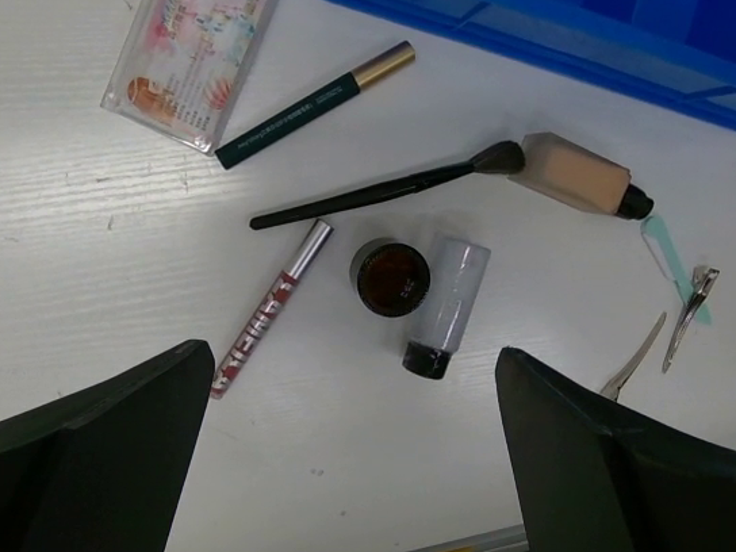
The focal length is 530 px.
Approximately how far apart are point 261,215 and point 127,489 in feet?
0.791

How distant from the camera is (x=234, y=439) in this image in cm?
35.2

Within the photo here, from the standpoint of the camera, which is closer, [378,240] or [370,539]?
[378,240]

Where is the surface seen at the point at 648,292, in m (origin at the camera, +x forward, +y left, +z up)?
(0.395, -0.211, -0.013)

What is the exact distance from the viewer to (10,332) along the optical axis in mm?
313

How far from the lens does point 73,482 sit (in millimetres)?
83

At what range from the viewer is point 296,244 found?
1.102ft

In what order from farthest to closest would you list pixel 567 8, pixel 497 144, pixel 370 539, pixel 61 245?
pixel 370 539 > pixel 497 144 > pixel 61 245 > pixel 567 8

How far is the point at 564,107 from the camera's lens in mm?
354

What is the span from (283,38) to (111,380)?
0.844 ft

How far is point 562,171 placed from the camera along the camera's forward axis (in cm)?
33.2

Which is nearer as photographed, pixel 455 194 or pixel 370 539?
pixel 455 194

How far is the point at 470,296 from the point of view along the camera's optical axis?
1.095ft

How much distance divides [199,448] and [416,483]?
157mm

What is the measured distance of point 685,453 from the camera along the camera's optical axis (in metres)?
0.072

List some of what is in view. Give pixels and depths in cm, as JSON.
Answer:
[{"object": "red-patterned stick", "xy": [265, 311], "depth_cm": 32.9}, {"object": "beige black-tipped tube", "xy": [581, 179], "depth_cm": 33.5}, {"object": "dark pencil", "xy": [311, 106], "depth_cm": 31.2}, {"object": "pinkish packet", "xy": [194, 50], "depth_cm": 29.3}, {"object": "black brush", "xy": [386, 190], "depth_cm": 33.1}, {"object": "brown round pot", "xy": [388, 275], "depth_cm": 32.0}]

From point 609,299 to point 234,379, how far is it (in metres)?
0.273

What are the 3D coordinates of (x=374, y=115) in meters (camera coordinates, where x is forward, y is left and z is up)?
(0.331, -0.004, 0.098)
